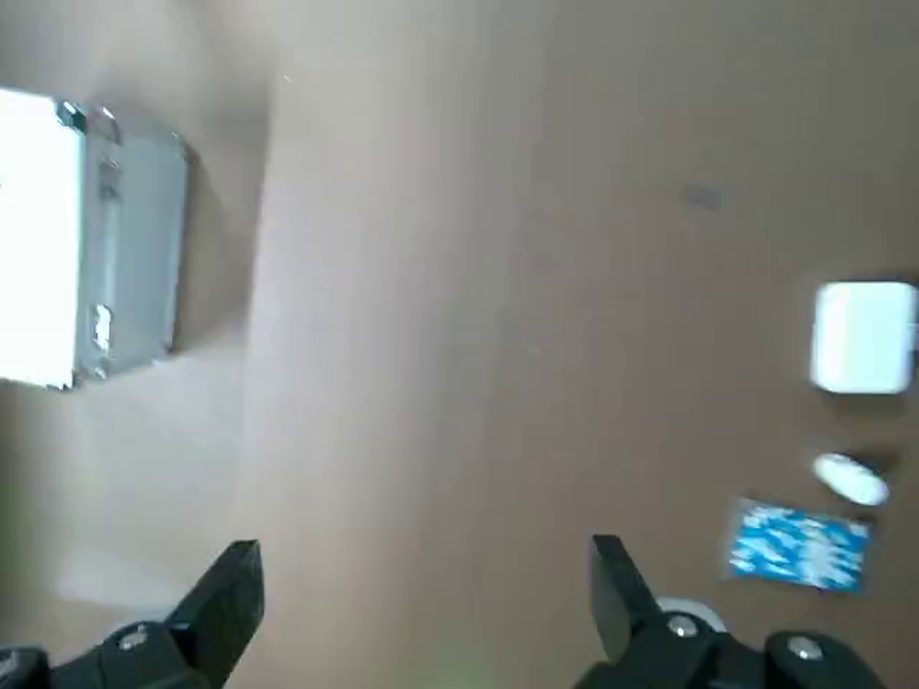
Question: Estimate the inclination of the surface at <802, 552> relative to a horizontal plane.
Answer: 3 degrees

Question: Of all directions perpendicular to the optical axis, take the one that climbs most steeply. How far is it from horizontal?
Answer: 11 degrees

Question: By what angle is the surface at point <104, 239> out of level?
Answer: 89 degrees

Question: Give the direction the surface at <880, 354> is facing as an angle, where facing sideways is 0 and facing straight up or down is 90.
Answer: 87 degrees

